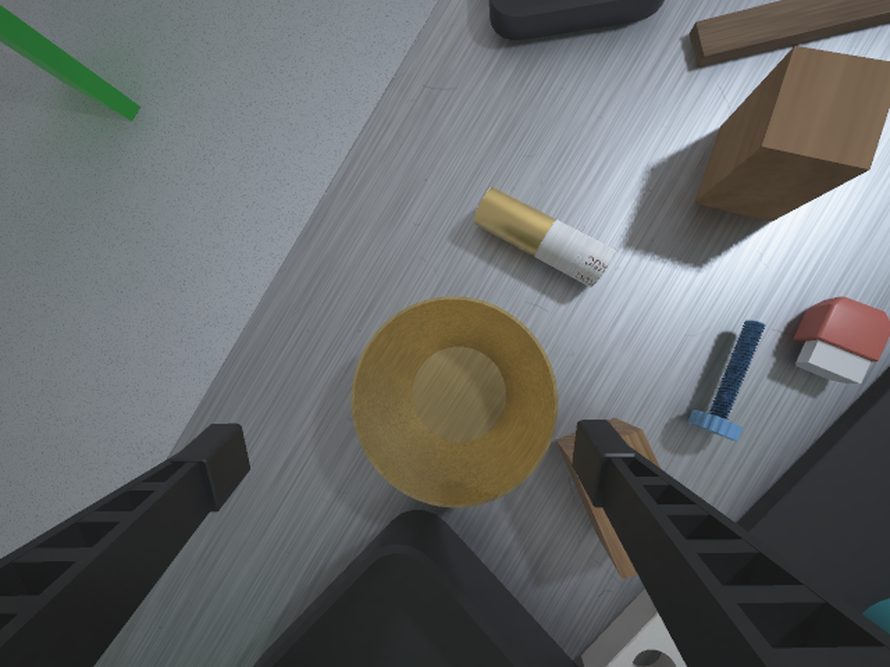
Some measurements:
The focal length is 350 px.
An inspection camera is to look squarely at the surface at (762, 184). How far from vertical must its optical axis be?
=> 90°
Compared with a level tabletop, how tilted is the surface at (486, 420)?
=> 1°
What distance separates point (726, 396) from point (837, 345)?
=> 5.0cm
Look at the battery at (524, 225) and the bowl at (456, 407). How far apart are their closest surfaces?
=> 4.2cm
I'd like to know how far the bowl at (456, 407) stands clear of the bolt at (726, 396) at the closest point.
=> 6.8cm
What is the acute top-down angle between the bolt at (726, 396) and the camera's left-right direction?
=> 67°
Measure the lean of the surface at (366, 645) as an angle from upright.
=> 90°
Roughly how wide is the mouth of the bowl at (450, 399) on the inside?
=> 9.0cm
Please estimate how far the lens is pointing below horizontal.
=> 80°
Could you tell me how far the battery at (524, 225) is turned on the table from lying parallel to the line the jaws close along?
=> 33°
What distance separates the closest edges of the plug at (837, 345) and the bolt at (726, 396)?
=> 1.8cm
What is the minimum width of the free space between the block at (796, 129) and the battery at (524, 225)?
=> 5.1cm
